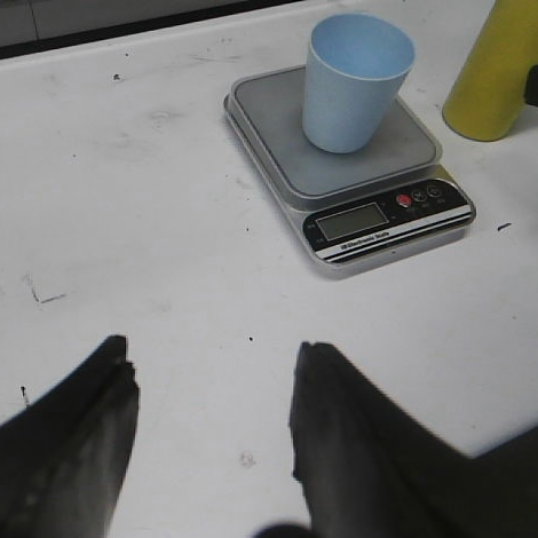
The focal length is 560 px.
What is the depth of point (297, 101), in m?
0.482
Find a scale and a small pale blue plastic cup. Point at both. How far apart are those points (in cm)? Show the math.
Scale: pixel (371, 206), depth ≈ 44.0 cm
Small pale blue plastic cup: pixel (361, 54), depth ≈ 43.3 cm
Gap across the image ≈ 11.6 cm
Depth gap = 44.0 - 43.3 = 0.7 cm
Straight-line distance = √(gap across the image² + depth gap²) = √(11.6² + 0.7²) = 11.6 cm
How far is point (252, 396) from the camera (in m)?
0.368
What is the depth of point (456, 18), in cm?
64.5
